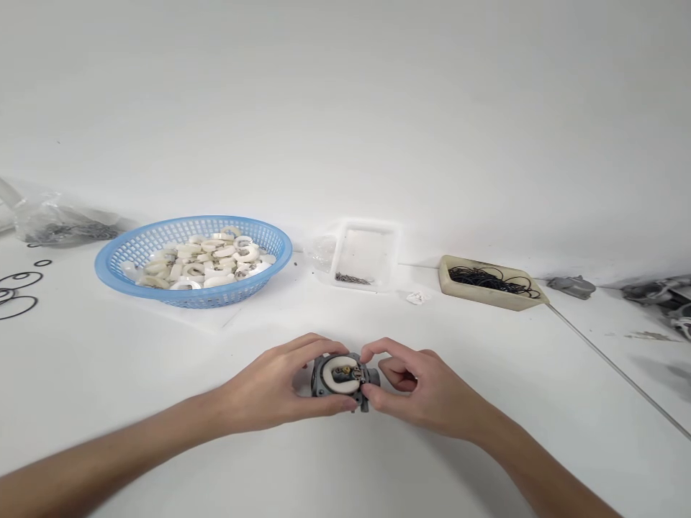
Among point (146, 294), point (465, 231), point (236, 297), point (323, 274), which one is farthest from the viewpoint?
point (465, 231)

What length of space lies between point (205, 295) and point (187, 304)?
0.186ft

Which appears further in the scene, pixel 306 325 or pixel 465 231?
pixel 465 231

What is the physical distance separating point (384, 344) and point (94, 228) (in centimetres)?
64.0

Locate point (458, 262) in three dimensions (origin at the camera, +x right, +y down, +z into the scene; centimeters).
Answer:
(24.7, 1.0, 53.7)

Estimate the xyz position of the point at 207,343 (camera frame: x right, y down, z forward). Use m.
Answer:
(-0.193, 0.156, 0.297)

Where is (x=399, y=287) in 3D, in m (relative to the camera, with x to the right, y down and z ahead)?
(0.107, 0.077, 0.484)

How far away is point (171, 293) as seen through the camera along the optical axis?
0.856 ft

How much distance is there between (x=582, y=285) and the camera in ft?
1.851

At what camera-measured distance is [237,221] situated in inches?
17.91

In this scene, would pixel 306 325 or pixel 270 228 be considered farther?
pixel 270 228

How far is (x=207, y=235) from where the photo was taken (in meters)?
0.449

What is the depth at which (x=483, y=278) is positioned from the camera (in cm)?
50.9

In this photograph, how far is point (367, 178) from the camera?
114.9 cm

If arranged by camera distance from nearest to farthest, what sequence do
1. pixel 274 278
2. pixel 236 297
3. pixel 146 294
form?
pixel 146 294
pixel 236 297
pixel 274 278

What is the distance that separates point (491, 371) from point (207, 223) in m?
0.591

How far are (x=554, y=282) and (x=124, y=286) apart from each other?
81.8 centimetres

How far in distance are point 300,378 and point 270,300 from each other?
0.165 meters

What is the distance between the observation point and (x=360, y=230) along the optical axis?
489 mm

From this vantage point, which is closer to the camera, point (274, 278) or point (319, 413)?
point (319, 413)

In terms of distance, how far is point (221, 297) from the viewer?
31.0 cm

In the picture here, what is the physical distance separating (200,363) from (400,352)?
0.806ft

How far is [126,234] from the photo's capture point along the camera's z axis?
13.13 inches
